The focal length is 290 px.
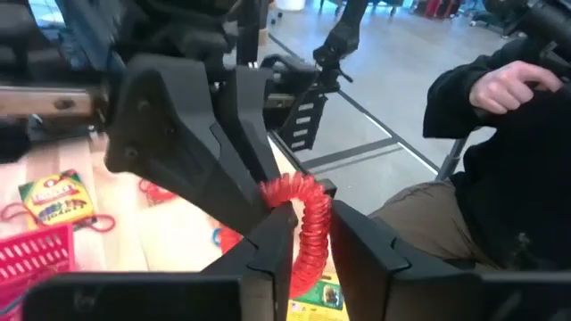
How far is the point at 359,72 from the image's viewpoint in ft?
10.113

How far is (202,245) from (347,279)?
0.349 metres

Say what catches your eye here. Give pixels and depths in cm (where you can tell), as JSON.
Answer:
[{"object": "red coiled band", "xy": [310, 222]}, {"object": "table", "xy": [125, 234], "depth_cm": 39.2}]

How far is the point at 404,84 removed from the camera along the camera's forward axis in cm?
302.1

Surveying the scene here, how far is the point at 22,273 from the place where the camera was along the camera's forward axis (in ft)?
1.080

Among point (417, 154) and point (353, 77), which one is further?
point (353, 77)

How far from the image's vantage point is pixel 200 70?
0.116 meters

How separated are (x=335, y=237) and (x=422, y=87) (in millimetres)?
3350

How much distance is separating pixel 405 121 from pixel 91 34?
2578 mm

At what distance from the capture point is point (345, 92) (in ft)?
8.845

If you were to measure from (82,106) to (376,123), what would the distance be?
2405 mm

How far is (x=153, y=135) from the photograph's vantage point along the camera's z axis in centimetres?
12.0

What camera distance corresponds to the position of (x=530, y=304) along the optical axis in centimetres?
3.6

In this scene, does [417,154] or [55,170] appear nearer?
[55,170]

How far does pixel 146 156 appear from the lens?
126mm

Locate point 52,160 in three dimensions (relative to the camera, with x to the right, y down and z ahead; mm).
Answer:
(-388, -4, 472)

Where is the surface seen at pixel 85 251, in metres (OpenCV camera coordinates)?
(-0.258, 0.113, 0.365)

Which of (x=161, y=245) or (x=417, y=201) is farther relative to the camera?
(x=417, y=201)
